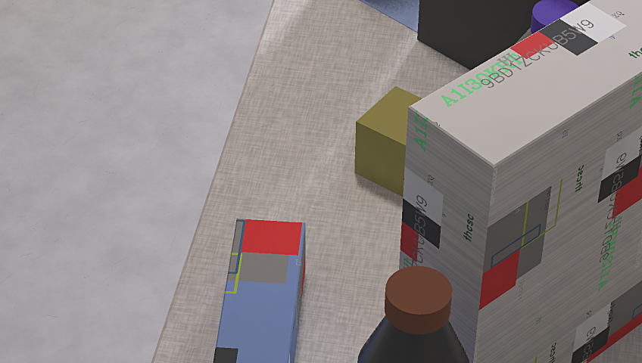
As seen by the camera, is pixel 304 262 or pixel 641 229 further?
pixel 304 262

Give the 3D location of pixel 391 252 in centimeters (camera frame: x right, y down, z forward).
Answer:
(4.2, 4.3, 100.7)

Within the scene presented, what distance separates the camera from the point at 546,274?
0.848 m

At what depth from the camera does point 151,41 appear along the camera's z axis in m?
2.499

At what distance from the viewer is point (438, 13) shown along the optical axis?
3.702 ft

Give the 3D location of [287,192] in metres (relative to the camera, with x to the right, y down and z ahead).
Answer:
(-0.021, 0.007, 1.046)

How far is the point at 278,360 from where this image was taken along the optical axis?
89.3 centimetres

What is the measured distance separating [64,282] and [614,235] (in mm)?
1348

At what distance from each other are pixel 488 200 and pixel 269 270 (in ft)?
0.681

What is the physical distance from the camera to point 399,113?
1.036 meters

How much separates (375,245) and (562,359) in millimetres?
149

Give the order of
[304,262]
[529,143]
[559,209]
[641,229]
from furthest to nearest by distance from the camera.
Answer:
[304,262] → [641,229] → [559,209] → [529,143]

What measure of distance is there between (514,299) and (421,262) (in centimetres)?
5.0

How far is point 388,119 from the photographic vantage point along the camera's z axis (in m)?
1.032

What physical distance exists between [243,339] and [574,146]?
22.0cm

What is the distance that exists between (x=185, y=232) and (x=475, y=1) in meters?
1.155

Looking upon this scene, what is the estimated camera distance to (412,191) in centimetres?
81.5

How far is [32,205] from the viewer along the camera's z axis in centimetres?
223.8

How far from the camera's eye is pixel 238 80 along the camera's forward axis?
7.983 feet

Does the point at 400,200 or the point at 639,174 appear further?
the point at 400,200

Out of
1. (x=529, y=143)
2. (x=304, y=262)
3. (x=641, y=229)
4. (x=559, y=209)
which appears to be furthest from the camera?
(x=304, y=262)

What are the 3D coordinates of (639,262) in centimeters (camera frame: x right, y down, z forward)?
(17.4, 4.4, 91.8)
